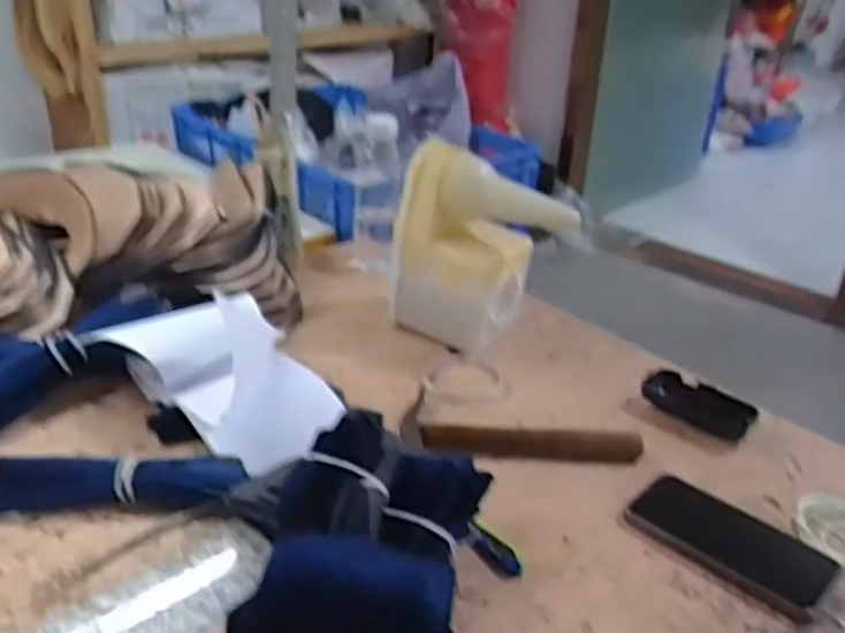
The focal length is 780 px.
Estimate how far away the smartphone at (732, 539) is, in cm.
63.2
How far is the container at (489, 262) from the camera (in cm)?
83.8
